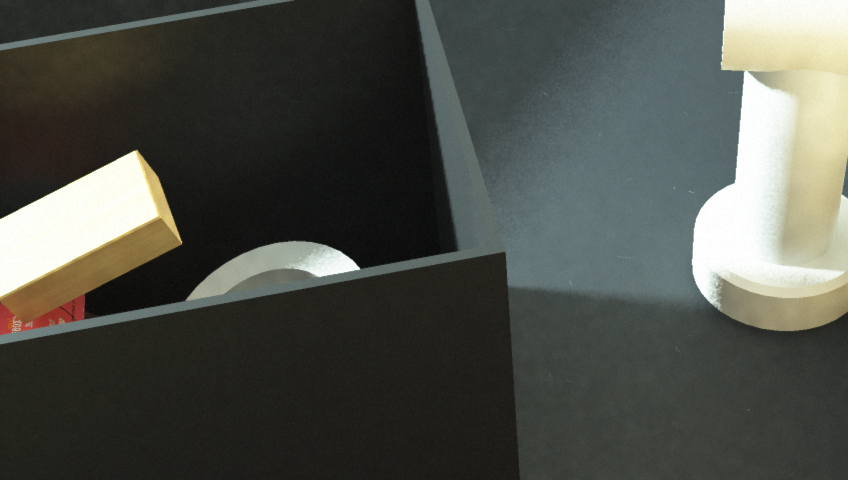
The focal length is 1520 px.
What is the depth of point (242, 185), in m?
0.817
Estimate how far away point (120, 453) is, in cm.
65.0
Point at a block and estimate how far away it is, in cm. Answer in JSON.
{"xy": [83, 237], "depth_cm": 69.1}
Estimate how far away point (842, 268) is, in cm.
83.6
